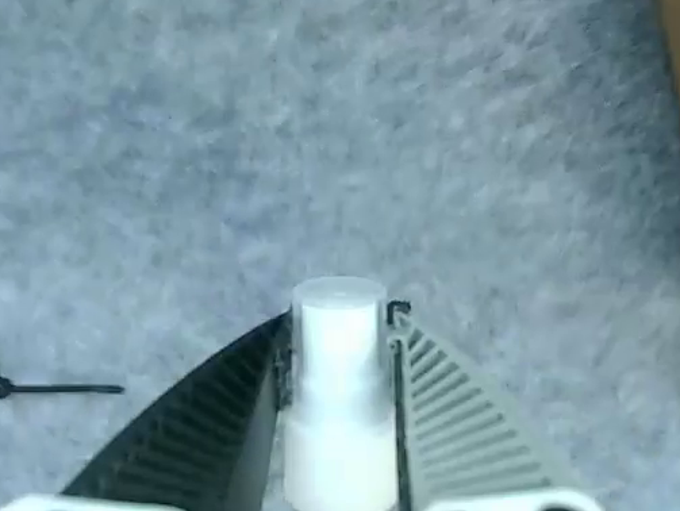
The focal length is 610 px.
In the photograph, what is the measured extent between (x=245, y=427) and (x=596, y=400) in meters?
0.10

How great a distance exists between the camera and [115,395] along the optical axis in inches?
6.62

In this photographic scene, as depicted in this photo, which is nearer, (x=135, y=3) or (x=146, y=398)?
(x=135, y=3)

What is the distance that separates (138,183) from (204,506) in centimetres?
8.9

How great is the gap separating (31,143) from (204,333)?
2.50 inches

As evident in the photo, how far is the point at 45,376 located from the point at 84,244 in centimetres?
4.1

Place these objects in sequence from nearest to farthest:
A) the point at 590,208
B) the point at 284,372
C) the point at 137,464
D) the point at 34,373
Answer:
the point at 137,464, the point at 284,372, the point at 590,208, the point at 34,373

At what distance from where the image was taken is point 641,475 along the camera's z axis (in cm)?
16.7

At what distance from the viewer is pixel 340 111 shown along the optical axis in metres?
0.14

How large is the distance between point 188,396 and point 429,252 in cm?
7.1

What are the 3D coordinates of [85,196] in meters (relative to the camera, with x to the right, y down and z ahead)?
(-0.063, -0.015, 0.151)

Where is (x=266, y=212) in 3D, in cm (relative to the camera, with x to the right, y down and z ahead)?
(-1.8, -1.1, 15.0)

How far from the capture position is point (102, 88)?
14.3cm

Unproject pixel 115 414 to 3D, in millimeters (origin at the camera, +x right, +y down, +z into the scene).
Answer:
(-63, 44, 170)

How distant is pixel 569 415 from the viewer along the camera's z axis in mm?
163

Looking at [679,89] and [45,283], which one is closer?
[679,89]

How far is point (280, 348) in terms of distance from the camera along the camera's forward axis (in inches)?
4.90

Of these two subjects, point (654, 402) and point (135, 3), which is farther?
point (654, 402)

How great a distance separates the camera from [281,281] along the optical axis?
155mm

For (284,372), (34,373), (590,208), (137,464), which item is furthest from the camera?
(34,373)

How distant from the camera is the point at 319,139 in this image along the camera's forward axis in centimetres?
14.4

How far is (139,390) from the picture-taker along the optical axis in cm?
16.7

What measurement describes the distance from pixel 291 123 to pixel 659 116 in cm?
8.3
